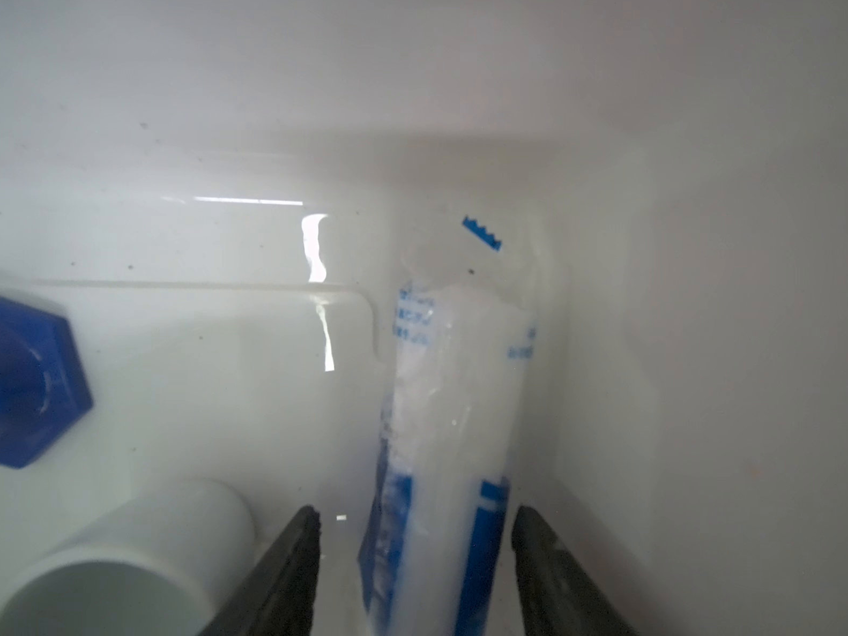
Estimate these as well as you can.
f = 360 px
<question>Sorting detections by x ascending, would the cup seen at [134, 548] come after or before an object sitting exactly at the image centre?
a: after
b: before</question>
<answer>b</answer>
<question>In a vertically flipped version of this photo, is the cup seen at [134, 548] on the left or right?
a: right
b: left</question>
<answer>b</answer>
